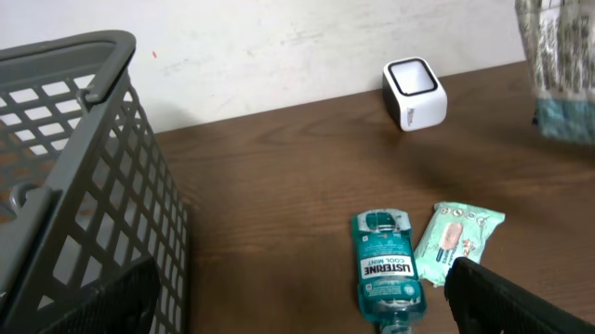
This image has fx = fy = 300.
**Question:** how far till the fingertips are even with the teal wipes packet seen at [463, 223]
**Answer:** 23.4 centimeters

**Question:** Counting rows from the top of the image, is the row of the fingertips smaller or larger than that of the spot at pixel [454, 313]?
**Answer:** smaller

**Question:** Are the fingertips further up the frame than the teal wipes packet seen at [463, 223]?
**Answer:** no

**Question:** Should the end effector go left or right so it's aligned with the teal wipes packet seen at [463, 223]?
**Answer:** right

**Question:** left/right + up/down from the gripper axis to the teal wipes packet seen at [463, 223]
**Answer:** 20.3 centimeters right; 15.4 centimeters down

